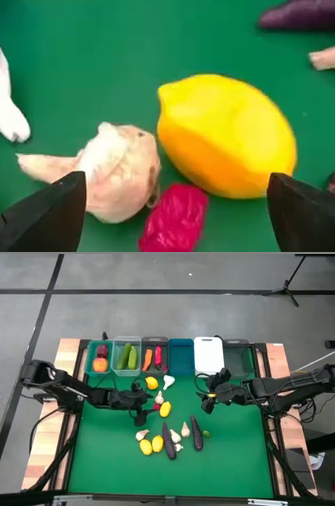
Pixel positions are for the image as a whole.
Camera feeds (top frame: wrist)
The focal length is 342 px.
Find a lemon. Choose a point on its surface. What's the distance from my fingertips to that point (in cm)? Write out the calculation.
Where the fingertips would meet: at (179, 188), depth ≈ 11.0 cm
Lemon: at (227, 135), depth ≈ 14.2 cm
Ahead = object depth − fingertip depth = 14.2 − 11.0 = 3.2 cm
Right of the fingertips ≈ 2.3 cm
Down from the fingertips ≈ -1.6 cm
Total distance = √(ahead² + right² + down²) = √(3.2² + 2.3² + (-1.6)²) = 4.3 cm
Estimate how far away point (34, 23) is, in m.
0.26
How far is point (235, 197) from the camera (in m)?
0.16
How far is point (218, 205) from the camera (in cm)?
17.0
